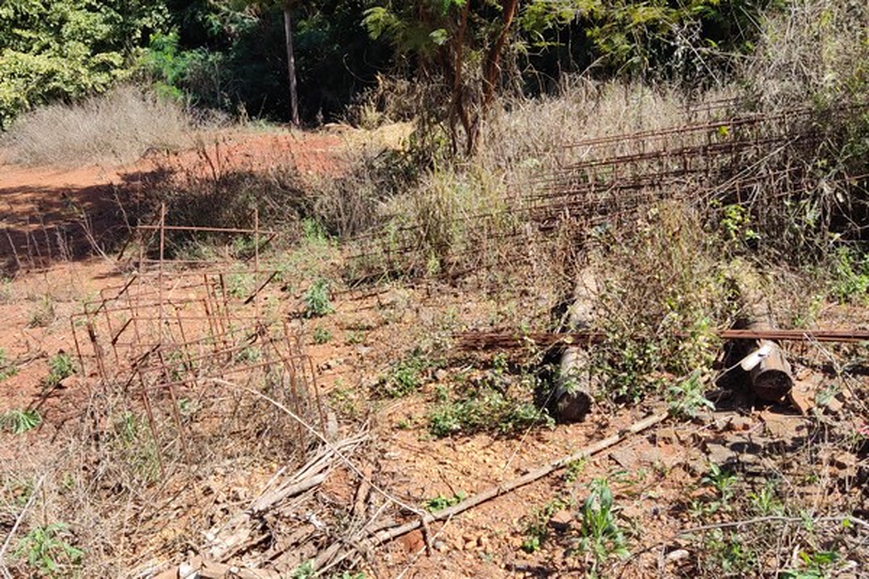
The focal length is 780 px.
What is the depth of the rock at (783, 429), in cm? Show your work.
Edge pixels: (759, 417), (805, 423)
Physical size ~ 21.2 cm
Size in pixels = sqrt((805 - 759)**2 + (423 - 417)**2) = 46 px
Distance = focal length * physical size / size in pixels = 780 * 21.2 / 46 = 359.5 cm
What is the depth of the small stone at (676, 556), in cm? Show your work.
Edge pixels: (665, 558), (689, 553)
Physical size ~ 9.0 cm
Size in pixels = sqrt((689 - 665)**2 + (558 - 553)**2) = 25 px
Distance = focal length * physical size / size in pixels = 780 * 9.0 / 25 = 280.8 cm
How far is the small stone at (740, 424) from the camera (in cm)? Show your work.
Edge pixels: (727, 423), (754, 423)
Physical size ~ 12.3 cm
Size in pixels = 754 - 727 = 27 px
Distance = focal length * physical size / size in pixels = 780 * 12.3 / 27 = 355.3 cm
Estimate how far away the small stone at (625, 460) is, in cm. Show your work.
Edge pixels: (609, 457), (637, 457)
Physical size ~ 12.6 cm
Size in pixels = 637 - 609 = 28 px
Distance = focal length * physical size / size in pixels = 780 * 12.6 / 28 = 351.0 cm
